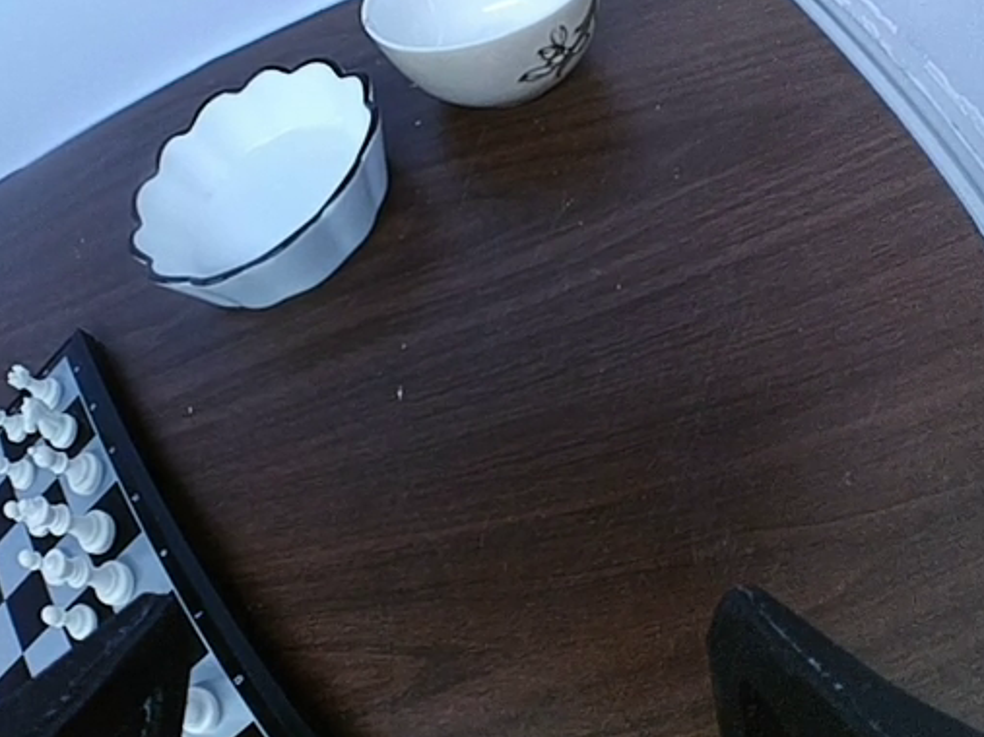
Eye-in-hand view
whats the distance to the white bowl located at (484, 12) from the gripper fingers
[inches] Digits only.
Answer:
12.6
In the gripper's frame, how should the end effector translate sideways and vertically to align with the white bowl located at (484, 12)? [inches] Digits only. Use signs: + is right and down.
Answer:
0.8, -3.5
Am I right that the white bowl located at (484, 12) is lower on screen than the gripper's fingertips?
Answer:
no
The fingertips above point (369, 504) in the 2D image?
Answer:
no
